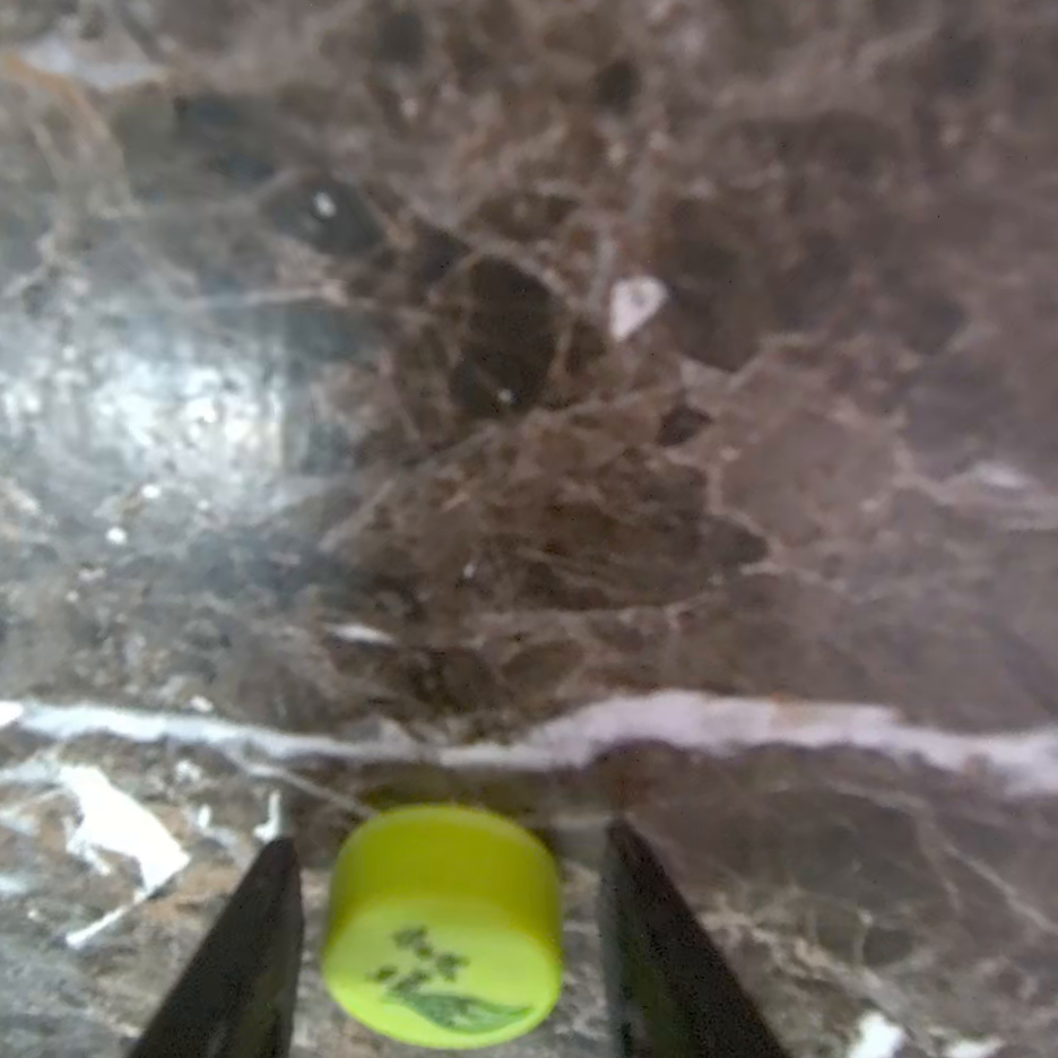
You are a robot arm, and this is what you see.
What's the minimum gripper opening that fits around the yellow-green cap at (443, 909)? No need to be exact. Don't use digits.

twenty-seven millimetres

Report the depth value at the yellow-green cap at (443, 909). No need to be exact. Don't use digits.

eighty-seven millimetres

